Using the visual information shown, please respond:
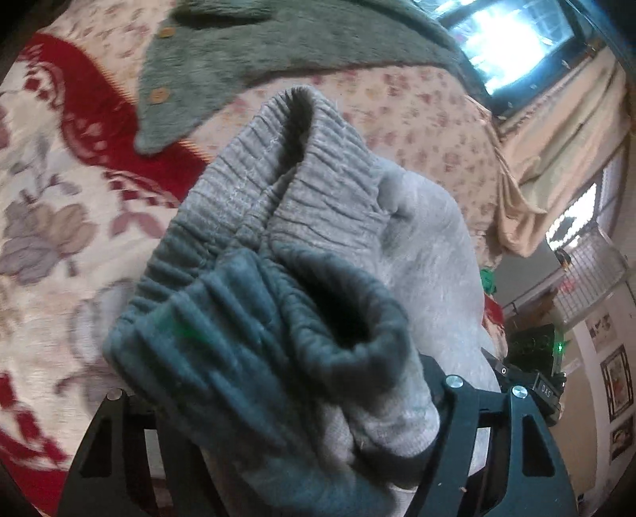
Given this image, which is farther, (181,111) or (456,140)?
(456,140)

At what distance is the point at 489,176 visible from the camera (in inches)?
23.07

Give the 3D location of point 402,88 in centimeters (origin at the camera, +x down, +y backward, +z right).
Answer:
(-37.4, -38.5, 17.8)

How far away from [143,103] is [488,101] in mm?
1206

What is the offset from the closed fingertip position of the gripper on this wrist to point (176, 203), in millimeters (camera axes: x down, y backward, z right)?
(-125, -162, -196)

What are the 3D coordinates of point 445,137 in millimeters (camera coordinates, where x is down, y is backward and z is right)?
(-319, -478, 317)

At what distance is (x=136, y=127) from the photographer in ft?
0.794

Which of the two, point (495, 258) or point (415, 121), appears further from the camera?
point (495, 258)

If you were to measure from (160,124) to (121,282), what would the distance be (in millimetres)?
244

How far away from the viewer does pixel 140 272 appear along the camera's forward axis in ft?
0.622

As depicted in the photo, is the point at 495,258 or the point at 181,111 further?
the point at 495,258

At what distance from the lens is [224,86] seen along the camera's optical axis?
0.268m

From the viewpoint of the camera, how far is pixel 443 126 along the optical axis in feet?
1.509

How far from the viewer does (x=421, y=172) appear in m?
0.517

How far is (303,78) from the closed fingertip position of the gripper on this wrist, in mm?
429

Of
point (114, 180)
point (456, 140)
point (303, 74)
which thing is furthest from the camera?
point (456, 140)

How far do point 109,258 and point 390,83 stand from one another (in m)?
0.542

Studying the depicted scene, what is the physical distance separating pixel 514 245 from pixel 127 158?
42.06 inches

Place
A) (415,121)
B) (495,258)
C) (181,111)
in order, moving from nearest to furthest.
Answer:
(181,111) < (415,121) < (495,258)

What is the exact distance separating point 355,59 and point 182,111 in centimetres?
30.8

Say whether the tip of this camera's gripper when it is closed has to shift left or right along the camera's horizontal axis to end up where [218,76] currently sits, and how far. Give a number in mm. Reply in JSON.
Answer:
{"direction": "left", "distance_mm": 141}

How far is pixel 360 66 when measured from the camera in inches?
13.50

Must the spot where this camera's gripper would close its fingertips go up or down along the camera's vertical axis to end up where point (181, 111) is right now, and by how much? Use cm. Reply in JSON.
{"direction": "up", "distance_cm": 26.2}

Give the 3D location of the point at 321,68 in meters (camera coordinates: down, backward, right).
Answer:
(-0.360, -0.335, 0.010)

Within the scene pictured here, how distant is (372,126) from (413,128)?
11.1cm

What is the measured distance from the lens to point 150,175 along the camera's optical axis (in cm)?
27.9

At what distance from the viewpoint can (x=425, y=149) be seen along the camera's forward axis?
484 mm
